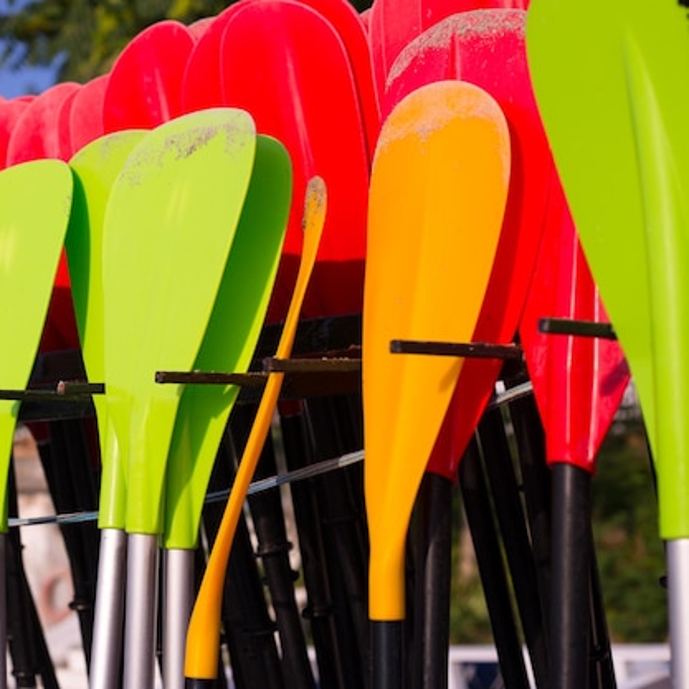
Of the bright green blade at (164,283) and the yellow paddle blade at (422,294), name the bigger one.
The yellow paddle blade
Estimate the red paddle blade at (526,199)'s real width, not how big it looks in the image. Report lengths in cm.
Approx. 18 centimeters
What is the maximum extent of the red paddle blade at (526,199) (cm)?
Approx. 47 centimeters
